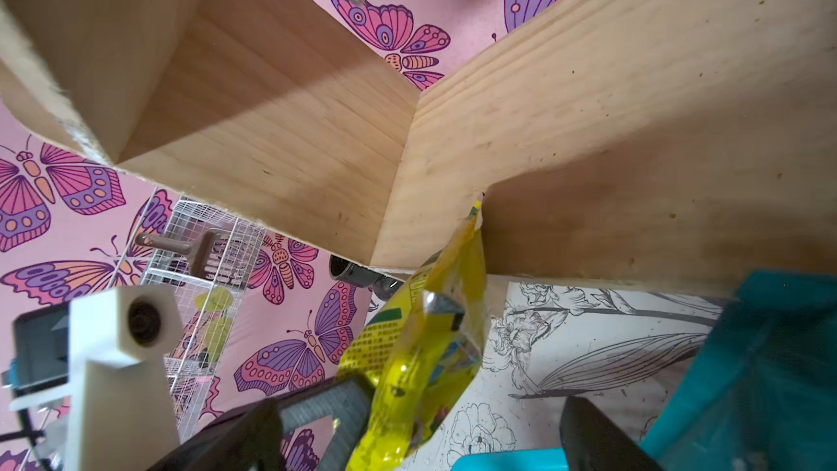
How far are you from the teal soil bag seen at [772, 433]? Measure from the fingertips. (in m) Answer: 0.092 m.
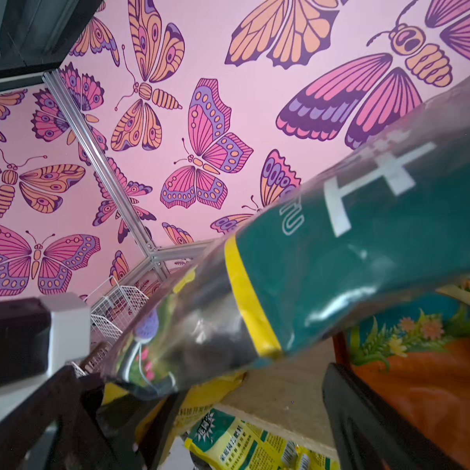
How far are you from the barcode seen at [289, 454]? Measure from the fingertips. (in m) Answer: 0.350 m.
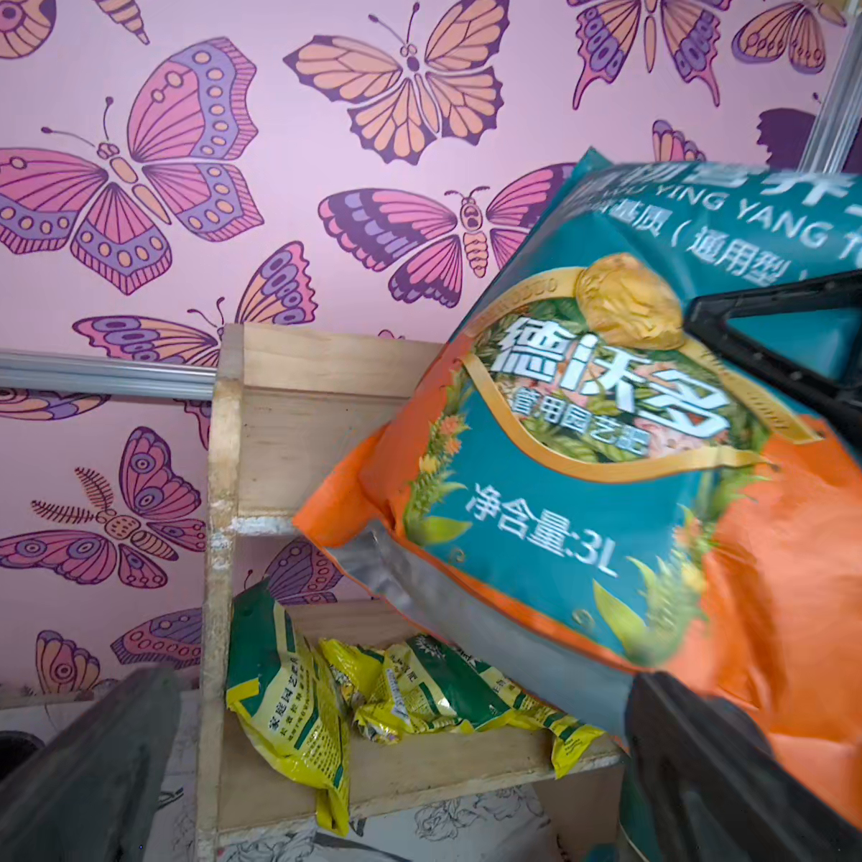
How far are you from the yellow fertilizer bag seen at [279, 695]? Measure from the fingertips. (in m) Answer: 0.241 m.
